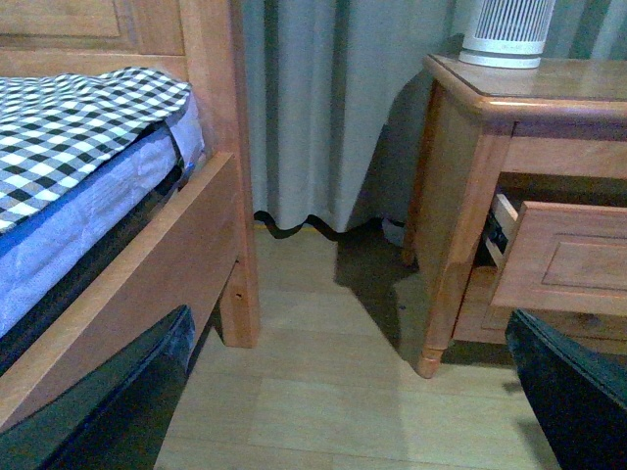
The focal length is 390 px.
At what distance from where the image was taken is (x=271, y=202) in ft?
3.47

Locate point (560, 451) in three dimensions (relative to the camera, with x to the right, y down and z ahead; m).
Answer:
(0.051, 0.043, 0.079)

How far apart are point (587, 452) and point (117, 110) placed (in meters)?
0.41

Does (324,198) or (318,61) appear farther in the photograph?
(324,198)

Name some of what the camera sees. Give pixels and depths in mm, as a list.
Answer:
- checked cover (79, 127): 319 mm
- nightstand (460, 196): 500 mm

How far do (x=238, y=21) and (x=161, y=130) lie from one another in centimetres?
18.8

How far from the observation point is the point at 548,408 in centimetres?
8.3

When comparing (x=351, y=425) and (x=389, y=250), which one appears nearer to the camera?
(x=351, y=425)

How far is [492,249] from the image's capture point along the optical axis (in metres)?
0.49

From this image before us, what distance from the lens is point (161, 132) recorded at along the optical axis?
1.308 ft

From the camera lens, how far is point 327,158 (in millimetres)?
992

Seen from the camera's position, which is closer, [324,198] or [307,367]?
[307,367]

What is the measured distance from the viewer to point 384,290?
2.935 ft

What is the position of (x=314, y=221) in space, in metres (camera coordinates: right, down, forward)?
(0.005, -0.056, 1.159)

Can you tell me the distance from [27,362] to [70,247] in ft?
0.28

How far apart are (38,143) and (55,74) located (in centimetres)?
29.4

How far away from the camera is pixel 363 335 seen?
77.4cm

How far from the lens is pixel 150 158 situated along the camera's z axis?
0.38 metres
